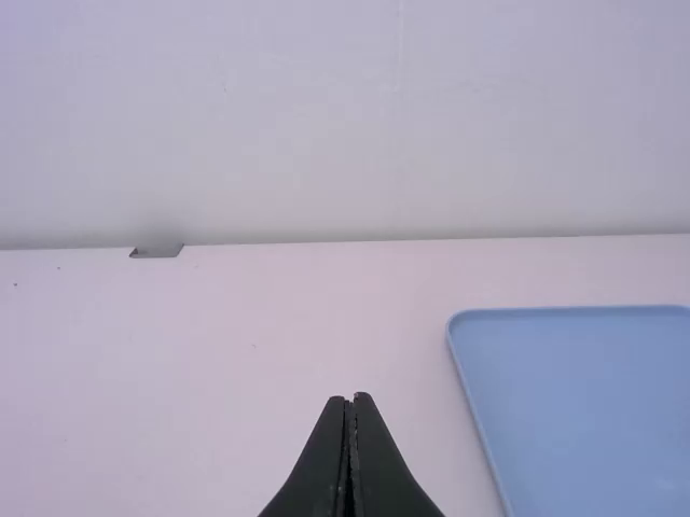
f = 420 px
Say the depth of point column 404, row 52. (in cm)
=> 48.9
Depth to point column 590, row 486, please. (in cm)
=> 27.6
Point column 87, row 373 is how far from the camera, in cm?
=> 37.5
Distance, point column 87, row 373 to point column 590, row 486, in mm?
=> 407
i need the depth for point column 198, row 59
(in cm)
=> 48.8
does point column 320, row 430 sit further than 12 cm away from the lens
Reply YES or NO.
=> NO
